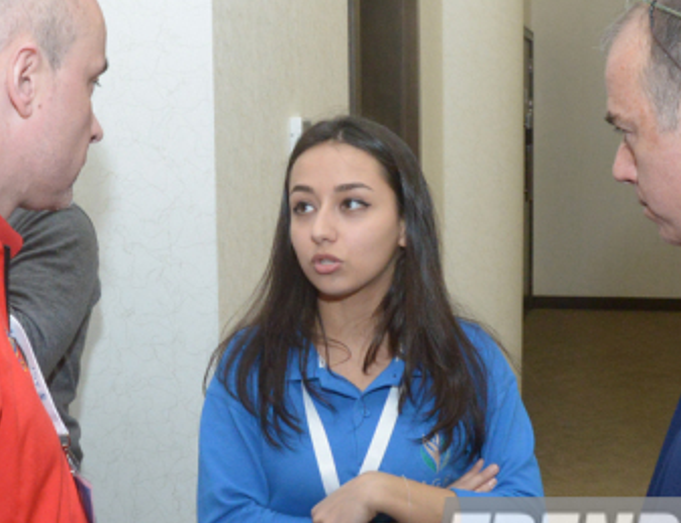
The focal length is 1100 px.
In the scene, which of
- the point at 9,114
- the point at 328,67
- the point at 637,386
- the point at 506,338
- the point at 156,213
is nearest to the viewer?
the point at 9,114

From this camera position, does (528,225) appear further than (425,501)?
Yes

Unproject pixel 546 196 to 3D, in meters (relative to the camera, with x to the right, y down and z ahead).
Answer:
(1.92, -0.60, 10.28)

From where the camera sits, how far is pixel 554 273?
10473mm

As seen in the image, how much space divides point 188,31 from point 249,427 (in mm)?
1007

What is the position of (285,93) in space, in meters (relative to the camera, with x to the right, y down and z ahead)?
(-0.14, -0.43, 2.87)

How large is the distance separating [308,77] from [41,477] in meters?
2.14

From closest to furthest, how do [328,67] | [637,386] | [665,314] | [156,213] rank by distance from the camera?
1. [156,213]
2. [328,67]
3. [637,386]
4. [665,314]

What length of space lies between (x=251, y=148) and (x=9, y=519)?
5.54 feet

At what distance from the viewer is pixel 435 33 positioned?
185 inches

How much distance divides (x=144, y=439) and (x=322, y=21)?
4.51 ft

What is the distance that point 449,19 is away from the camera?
4.84 m

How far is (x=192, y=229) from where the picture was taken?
2.42 metres

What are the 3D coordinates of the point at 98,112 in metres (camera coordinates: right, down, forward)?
(-0.54, -0.33, 2.46)

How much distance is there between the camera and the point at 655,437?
19.5ft

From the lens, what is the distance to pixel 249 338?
1.85 metres

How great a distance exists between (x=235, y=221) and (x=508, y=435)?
3.20 ft

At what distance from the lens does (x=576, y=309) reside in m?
10.4

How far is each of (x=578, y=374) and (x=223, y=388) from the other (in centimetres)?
622

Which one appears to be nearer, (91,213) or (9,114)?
(9,114)

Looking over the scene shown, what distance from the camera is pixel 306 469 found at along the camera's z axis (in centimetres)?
172

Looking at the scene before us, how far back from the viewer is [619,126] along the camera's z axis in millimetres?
1262

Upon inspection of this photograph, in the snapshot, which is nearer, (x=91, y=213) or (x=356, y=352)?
(x=356, y=352)
